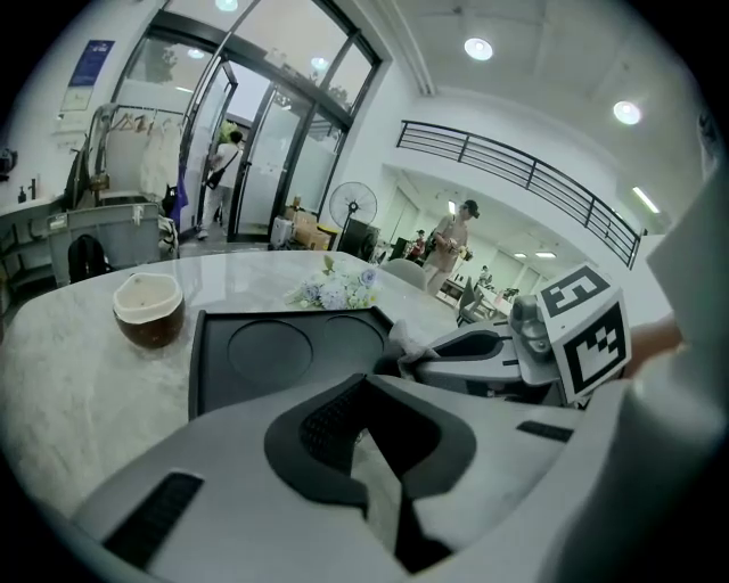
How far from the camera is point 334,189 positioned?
2993mm

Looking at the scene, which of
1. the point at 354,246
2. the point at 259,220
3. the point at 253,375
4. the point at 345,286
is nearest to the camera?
the point at 253,375

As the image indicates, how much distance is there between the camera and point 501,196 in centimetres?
259.3

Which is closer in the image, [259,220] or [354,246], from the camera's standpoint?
[259,220]

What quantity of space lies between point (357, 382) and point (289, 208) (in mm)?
2804

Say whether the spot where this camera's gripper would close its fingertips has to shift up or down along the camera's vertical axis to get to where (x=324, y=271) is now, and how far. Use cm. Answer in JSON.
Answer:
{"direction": "up", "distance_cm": 9.9}

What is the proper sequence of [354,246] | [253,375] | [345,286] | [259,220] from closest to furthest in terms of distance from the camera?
[253,375] → [345,286] → [259,220] → [354,246]

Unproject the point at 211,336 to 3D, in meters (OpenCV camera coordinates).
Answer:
(-0.143, 0.043, 0.129)

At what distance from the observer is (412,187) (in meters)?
4.210

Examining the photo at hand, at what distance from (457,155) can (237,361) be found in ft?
14.775

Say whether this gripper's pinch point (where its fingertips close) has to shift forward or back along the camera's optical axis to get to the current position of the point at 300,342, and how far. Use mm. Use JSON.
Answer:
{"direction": "forward", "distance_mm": 67}

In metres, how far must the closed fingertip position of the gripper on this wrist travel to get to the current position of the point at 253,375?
0.102

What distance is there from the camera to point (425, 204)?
4.731 m

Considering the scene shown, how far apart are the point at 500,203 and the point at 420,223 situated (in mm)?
2511

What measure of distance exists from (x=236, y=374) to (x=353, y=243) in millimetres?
3337

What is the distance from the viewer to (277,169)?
214.8 cm

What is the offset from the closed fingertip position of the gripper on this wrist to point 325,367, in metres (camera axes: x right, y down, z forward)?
(-0.045, 0.023, 0.051)

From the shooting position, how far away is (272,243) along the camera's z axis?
2.344 m

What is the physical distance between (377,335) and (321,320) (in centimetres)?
8.1

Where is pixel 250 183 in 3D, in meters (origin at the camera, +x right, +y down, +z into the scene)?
(-1.599, -1.522, 1.953)

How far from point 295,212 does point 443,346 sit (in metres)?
2.626

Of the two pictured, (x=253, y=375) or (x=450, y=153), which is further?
(x=450, y=153)

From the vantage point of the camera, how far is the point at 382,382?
95 millimetres

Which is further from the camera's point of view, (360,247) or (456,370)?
(360,247)

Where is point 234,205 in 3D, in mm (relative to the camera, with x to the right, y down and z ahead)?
(-1807, -1203, 1941)

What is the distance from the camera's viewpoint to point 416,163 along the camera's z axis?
320.1 centimetres

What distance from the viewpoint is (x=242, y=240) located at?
230.8 centimetres
